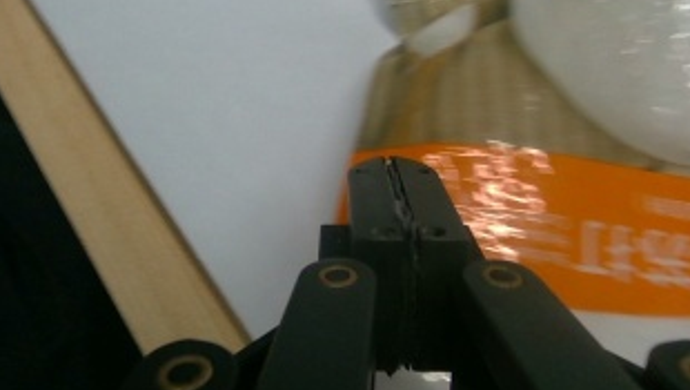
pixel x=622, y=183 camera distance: 4.9 in
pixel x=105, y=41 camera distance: 7.4 in
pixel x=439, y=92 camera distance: 5.3 in
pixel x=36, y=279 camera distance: 8.1 in
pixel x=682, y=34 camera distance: 5.1 in
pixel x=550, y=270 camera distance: 4.3 in
